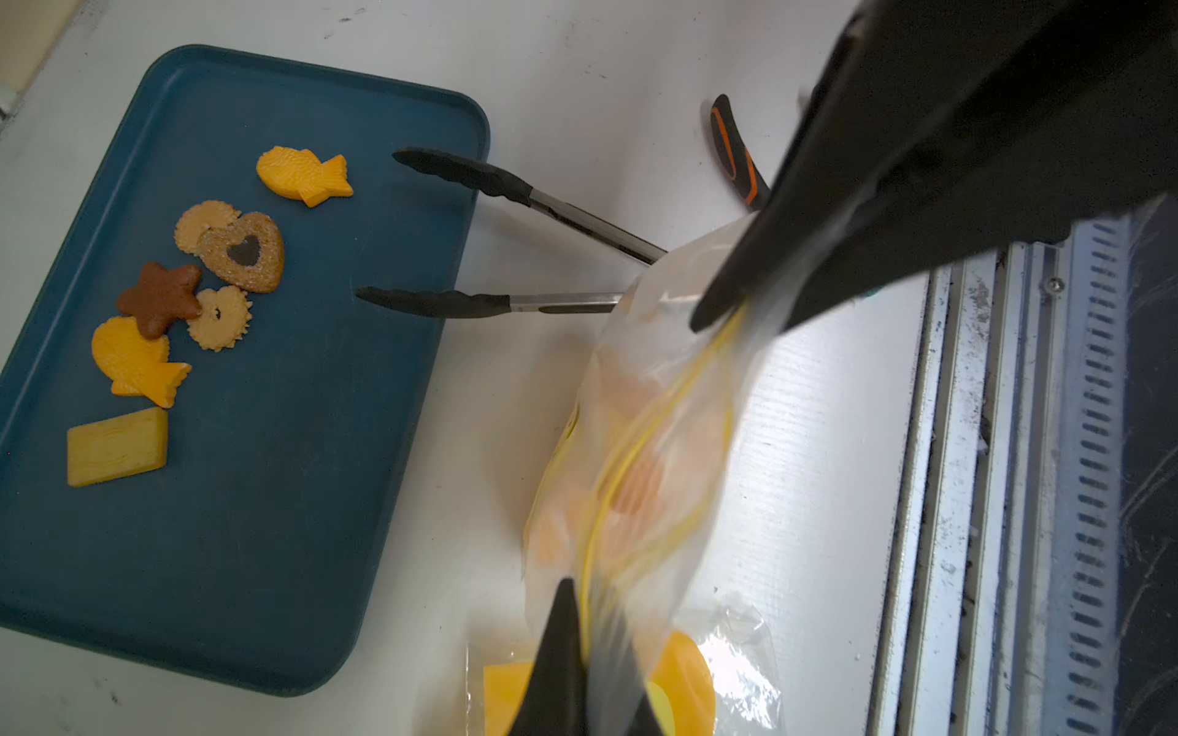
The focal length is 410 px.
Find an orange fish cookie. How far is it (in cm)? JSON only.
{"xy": [292, 172], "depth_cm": 28.1}
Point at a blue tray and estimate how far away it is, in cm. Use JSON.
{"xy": [202, 568], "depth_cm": 24.7}
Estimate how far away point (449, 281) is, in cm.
28.0
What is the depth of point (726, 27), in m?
0.327
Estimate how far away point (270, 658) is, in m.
0.239
